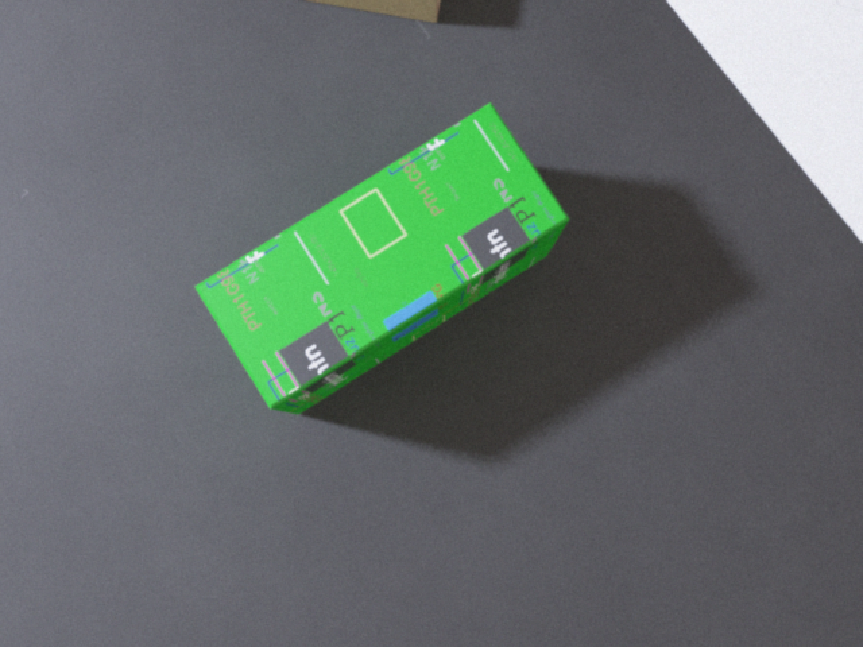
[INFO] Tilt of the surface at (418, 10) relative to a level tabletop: 90°
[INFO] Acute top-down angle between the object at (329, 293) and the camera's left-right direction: 33°
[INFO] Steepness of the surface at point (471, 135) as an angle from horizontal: 0°
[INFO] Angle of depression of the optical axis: 83°
